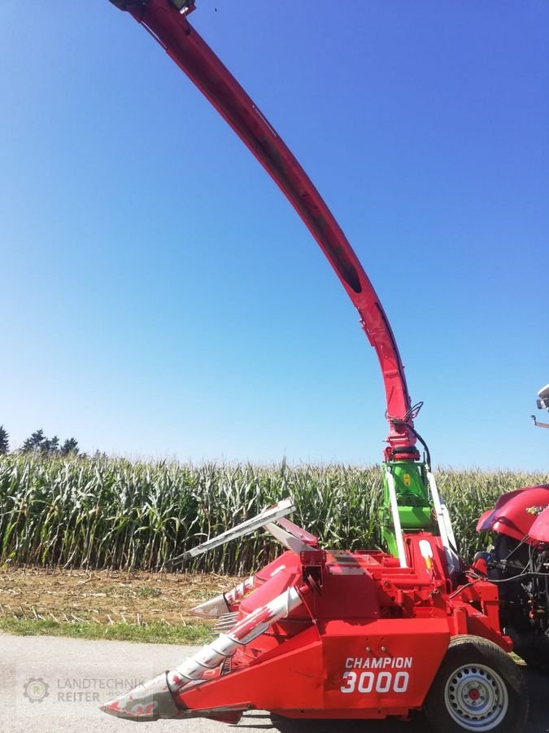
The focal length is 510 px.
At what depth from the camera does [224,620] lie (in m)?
4.39

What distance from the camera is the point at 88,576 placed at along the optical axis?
28.4 feet

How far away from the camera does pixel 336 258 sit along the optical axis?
19.0 ft

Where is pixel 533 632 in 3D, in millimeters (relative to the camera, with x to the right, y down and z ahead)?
(2407, 2464, 4695)

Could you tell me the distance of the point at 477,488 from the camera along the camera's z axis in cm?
1083

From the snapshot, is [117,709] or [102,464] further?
[102,464]

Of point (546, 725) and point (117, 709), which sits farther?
point (546, 725)

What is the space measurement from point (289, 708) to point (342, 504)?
6431 mm

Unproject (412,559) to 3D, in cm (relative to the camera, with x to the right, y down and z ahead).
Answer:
(117, 163, 427)

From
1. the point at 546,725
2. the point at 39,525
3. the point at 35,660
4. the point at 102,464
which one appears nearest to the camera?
the point at 546,725

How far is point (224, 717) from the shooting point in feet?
10.8

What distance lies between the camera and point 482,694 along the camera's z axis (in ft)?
11.5

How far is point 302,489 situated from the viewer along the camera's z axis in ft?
32.6

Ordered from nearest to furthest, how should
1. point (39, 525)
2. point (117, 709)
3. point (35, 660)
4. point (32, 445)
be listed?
point (117, 709)
point (35, 660)
point (39, 525)
point (32, 445)

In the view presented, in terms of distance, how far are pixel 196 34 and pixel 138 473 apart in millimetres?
7994

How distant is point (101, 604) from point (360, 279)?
5549 millimetres

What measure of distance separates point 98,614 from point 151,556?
278 centimetres

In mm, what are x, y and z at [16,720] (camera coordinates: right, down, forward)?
(-1795, 2460, 3523)

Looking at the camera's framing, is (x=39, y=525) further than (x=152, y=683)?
Yes

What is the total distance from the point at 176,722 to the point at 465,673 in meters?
2.07

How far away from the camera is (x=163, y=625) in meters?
6.04

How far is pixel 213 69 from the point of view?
5105mm

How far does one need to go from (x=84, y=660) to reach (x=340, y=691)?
268 cm
